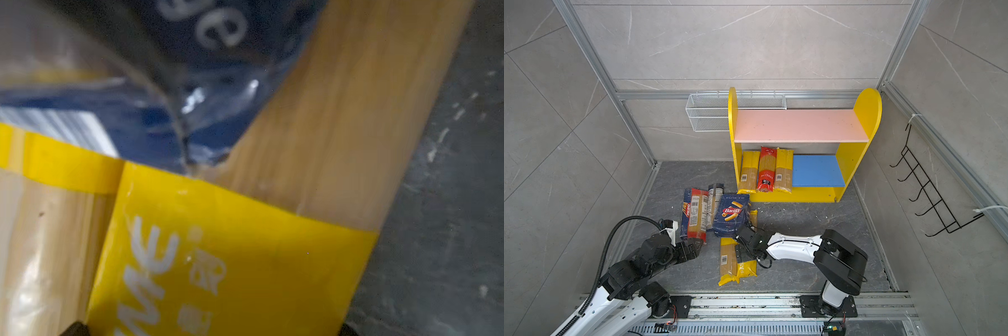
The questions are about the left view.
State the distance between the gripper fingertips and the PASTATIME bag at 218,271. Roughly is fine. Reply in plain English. Estimated at 36 millimeters.
